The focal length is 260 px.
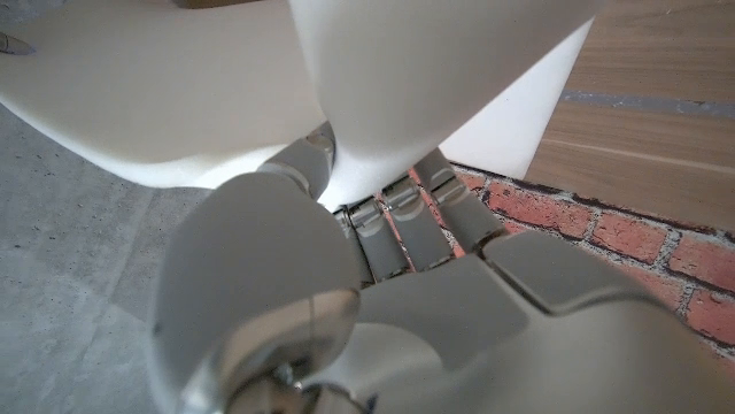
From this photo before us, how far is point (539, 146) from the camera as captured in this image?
1.303ft

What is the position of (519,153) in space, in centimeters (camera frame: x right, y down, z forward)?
(27.2, -9.4, 43.9)

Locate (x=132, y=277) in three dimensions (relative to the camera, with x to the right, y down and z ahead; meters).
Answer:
(-0.771, 0.200, 0.862)

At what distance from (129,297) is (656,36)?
4.207 ft

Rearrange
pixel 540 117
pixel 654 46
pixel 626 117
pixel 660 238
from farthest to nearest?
1. pixel 660 238
2. pixel 540 117
3. pixel 626 117
4. pixel 654 46

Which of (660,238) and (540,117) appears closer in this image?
(540,117)

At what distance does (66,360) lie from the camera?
784 millimetres

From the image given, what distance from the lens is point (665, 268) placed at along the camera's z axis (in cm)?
41.5

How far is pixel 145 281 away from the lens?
89.9 centimetres

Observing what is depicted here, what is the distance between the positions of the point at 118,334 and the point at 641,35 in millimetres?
1355

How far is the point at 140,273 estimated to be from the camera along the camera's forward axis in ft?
2.887

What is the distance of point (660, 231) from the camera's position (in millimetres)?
426

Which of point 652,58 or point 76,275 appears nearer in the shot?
point 652,58

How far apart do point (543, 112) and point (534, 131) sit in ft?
0.160

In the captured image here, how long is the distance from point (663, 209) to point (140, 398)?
1635 mm

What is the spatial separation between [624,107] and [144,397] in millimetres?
1574

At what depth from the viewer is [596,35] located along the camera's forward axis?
8.49 inches

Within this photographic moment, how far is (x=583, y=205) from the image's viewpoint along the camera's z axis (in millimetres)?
472

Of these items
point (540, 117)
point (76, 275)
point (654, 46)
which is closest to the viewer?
point (654, 46)

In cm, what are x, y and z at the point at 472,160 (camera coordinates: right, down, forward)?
(23.6, -10.3, 54.3)

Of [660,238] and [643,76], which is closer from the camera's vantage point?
[643,76]

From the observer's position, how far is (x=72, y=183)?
2.244 ft

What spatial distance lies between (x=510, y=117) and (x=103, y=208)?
1048 millimetres
